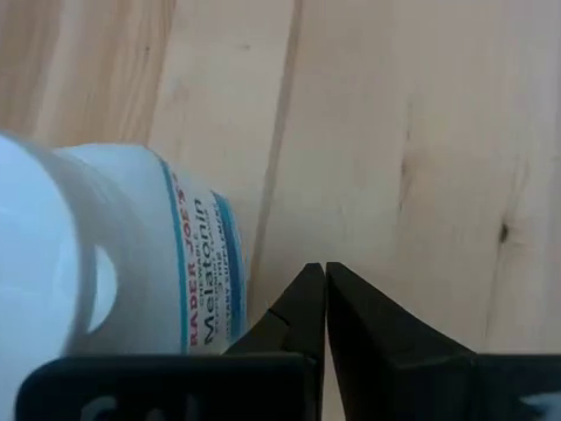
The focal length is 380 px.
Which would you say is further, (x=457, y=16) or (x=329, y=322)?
(x=457, y=16)

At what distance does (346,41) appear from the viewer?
0.130m

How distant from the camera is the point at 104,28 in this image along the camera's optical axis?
14.2 cm

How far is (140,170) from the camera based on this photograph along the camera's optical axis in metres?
0.073

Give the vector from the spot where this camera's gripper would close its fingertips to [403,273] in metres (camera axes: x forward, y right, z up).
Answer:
(0.007, 0.026, 0.001)

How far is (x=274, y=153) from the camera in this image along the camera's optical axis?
5.00 inches

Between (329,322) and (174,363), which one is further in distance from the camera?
(329,322)

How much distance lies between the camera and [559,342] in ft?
0.355

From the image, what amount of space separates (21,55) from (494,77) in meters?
0.171

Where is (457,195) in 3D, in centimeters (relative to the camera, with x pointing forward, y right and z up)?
(11.8, 5.6, 0.5)

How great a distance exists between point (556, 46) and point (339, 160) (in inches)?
3.16

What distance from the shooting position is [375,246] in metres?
0.119

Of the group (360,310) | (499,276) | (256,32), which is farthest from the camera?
(256,32)

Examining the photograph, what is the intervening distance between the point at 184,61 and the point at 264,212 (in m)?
0.062

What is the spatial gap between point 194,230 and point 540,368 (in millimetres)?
64

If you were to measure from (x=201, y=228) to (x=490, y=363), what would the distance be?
0.206ft

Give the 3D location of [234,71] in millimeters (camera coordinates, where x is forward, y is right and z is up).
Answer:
(133, -16, 48)

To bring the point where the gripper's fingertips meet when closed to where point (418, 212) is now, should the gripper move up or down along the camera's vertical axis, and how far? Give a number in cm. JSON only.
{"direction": "up", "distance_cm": 2.0}

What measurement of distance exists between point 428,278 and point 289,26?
0.097m

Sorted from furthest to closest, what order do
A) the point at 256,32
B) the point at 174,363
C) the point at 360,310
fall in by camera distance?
1. the point at 256,32
2. the point at 360,310
3. the point at 174,363

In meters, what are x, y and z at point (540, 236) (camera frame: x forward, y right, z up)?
(0.113, 0.079, -0.008)

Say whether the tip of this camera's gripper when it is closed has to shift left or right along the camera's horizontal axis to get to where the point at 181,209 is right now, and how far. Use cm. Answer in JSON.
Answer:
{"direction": "left", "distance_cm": 3.2}

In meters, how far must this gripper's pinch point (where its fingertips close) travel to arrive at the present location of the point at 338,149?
0.044

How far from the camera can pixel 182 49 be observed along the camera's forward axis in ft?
0.449

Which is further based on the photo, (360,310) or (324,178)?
(324,178)

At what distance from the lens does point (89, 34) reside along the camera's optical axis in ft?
0.467

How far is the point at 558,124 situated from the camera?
0.117m
